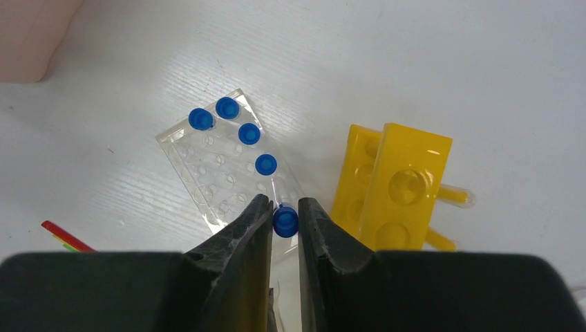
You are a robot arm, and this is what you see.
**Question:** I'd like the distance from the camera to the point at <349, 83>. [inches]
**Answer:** ~10.1 in

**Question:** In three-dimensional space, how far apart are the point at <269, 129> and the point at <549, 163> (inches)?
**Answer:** ~10.0 in

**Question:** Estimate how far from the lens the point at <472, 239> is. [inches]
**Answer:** ~10.6 in

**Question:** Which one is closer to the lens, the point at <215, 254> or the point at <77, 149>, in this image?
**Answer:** the point at <215, 254>

